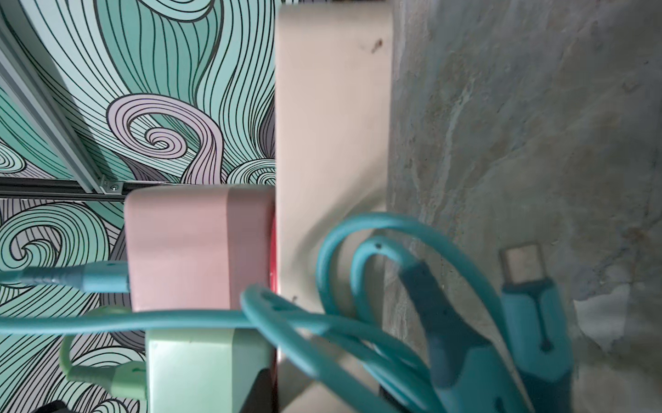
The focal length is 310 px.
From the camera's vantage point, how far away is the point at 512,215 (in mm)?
131

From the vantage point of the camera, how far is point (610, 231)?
0.100 metres

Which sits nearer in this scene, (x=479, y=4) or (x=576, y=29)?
(x=576, y=29)

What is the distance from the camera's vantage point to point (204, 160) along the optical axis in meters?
0.613

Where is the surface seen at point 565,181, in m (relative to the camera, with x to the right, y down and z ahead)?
(0.084, -0.008, 0.113)

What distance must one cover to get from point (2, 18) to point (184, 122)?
22.5 centimetres

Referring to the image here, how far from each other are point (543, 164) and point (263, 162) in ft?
1.836

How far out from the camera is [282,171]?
0.251 feet

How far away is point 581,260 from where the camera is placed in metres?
0.107

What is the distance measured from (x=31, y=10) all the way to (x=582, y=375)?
21.39 inches

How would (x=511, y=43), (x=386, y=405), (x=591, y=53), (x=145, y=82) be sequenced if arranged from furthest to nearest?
(x=145, y=82)
(x=511, y=43)
(x=591, y=53)
(x=386, y=405)

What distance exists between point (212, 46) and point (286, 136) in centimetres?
40.4

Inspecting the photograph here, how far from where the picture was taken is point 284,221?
8.0cm

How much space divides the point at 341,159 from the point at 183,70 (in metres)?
0.447

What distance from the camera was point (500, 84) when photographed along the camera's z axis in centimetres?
14.1

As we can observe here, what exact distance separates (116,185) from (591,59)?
0.761m

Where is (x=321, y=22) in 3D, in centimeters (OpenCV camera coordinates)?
(-0.2, -3.8, 6.9)

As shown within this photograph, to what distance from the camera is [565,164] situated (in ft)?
0.371

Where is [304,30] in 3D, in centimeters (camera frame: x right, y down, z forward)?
(-0.6, -3.7, 7.0)

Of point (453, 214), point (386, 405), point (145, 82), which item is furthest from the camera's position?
point (145, 82)

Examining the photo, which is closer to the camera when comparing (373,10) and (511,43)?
(373,10)

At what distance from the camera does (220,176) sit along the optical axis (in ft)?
2.179

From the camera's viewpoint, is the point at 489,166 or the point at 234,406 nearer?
the point at 234,406
